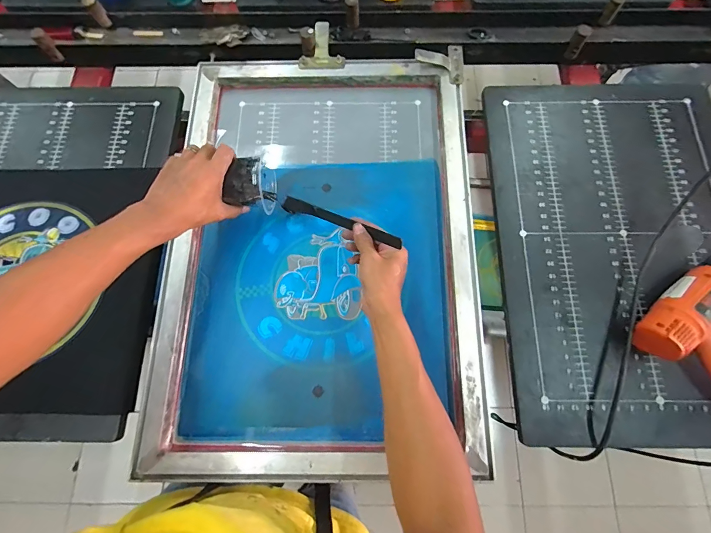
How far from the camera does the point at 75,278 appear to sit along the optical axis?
35.4 centimetres

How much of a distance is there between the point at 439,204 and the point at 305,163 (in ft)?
0.79

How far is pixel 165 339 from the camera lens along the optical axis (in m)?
0.52

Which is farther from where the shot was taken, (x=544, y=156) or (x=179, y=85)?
(x=179, y=85)

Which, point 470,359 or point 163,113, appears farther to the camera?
point 163,113

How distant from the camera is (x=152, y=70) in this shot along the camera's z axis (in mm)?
701

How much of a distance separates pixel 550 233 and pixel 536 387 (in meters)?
0.24

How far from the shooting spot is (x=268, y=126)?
0.64m

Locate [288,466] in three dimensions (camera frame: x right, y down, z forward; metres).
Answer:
(-0.086, 0.259, 0.468)

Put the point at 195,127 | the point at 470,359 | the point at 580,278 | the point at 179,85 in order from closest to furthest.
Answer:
1. the point at 470,359
2. the point at 580,278
3. the point at 195,127
4. the point at 179,85

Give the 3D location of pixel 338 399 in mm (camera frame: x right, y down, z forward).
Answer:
(-23, 189, 509)

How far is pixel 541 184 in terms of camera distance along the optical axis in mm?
593

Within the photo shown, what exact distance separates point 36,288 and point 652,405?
754 mm

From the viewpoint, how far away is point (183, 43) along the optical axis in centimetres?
66.7

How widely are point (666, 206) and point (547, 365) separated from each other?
0.34 metres

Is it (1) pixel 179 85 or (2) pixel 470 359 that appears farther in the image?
(1) pixel 179 85

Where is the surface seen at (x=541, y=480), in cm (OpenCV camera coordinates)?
(64.8, 74.6, 124.0)

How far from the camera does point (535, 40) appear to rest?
0.66 m

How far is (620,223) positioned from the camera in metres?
0.57

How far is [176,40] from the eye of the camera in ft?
2.22

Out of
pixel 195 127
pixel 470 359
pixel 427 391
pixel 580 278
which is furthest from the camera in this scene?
pixel 195 127

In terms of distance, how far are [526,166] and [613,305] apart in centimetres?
26.2

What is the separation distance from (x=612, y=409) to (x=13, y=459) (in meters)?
1.90
